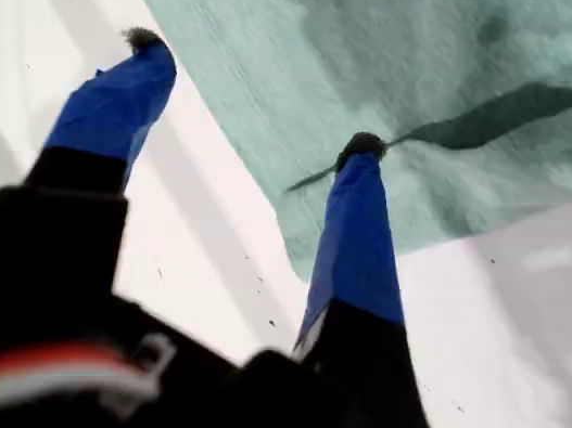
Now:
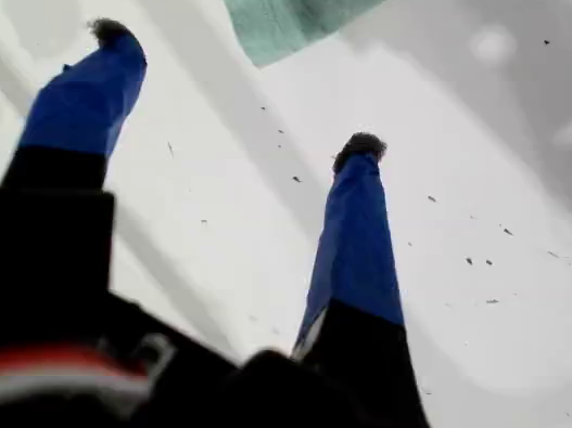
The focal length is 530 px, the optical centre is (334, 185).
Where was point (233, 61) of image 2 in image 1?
[222, 224]
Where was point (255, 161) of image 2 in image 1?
[231, 305]
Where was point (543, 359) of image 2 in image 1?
out of view
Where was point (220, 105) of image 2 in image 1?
[206, 255]
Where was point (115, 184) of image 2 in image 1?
hidden
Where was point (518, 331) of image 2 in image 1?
out of view
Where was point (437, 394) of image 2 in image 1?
out of view
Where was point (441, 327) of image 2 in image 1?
out of view
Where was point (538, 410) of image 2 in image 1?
out of view
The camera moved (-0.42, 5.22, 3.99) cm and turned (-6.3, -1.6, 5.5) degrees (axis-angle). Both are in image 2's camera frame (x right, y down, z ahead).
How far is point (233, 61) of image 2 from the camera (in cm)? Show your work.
In image 1: (222, 224)
Lens distortion: small
Corrected for the turn = (222, 224) rotated by (6.3, 1.6, -5.5) degrees = (239, 175)
Parallax in y = 175 - 61 = 114 px
Pixels from centre = 175 - 185 = -10 px
Depth = (focal length * move down - pixels from centre * move ahead) / parallax = (530 * 5.22 - (-10) * 3.99) / 114 = (2766.6 - (-39.9)) / 114 = 2806.5 / 114 = 24.6 cm
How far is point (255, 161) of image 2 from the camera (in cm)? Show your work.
In image 1: (231, 305)
Lens distortion: small
Corrected for the turn = (231, 305) rotated by (6.3, 1.6, -5.5) degrees = (257, 253)
Parallax in y = 253 - 161 = 92 px
Pixels from centre = 253 - 185 = 68 px
Depth = (focal length * move down - pixels from centre * move ahead) / parallax = (530 * 5.22 - 68 * 3.99) / 92 = (2766.6 - 271.32) / 92 = 2495.28 / 92 = 27.1 cm
